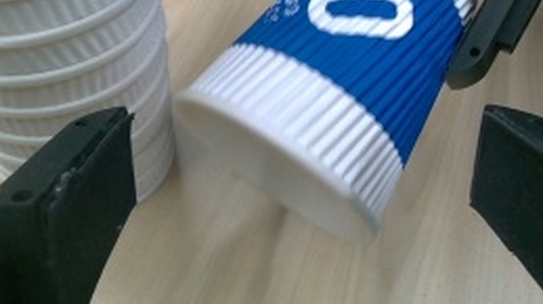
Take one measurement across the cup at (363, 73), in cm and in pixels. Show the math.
Actual span ≈ 5.9 cm
Edges: (274, 4), (425, 121)
Span in the image = sqrt((425 - 274)^2 + (121 - 4)^2) = 191 px
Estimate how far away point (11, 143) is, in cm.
15.0
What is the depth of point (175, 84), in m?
0.253
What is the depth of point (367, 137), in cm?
12.1
